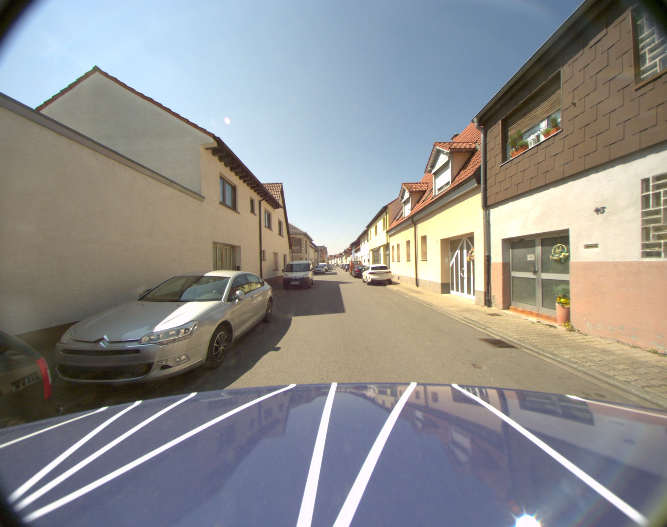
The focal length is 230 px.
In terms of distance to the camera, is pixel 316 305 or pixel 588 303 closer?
pixel 588 303

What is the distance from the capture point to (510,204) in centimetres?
630

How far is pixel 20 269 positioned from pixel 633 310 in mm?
9384

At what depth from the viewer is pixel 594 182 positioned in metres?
4.29

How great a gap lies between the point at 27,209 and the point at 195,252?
4.17 meters

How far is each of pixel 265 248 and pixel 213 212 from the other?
21.3 feet

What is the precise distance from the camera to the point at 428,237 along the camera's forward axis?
38.7 feet

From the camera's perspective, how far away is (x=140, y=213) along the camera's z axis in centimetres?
551

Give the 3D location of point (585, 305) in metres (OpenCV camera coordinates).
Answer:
(4.78, 0.75, 4.46)

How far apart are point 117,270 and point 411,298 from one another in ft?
33.8

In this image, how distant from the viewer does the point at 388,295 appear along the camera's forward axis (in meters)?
12.5

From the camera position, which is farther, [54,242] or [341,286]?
[341,286]

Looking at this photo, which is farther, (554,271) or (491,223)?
(491,223)

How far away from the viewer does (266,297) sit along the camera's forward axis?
252 inches

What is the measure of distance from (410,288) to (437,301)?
15.4 feet

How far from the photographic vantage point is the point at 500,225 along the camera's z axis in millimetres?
6720

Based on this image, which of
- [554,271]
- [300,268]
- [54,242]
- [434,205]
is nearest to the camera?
[54,242]

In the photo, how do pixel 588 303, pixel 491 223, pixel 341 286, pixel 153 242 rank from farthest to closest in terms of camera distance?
pixel 341 286
pixel 491 223
pixel 153 242
pixel 588 303

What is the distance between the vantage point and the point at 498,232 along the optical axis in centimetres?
682

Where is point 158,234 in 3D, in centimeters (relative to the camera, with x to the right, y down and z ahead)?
(-457, -81, 608)

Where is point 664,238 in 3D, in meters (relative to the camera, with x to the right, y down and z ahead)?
(4.79, -0.41, 3.40)

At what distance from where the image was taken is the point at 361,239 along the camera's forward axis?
43.9 meters

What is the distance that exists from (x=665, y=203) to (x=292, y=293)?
41.1 ft
